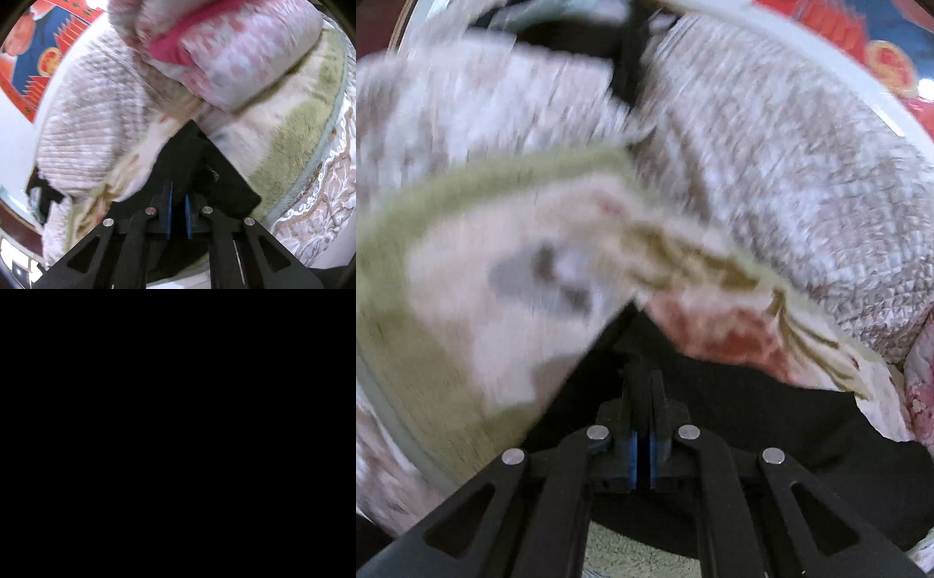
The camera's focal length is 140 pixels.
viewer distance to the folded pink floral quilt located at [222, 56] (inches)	5
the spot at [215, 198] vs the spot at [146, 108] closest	spot at [215, 198]
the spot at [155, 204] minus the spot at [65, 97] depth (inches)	-13
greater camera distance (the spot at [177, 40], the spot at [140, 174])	spot at [140, 174]
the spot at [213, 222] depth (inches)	3
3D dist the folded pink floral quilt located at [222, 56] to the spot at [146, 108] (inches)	17
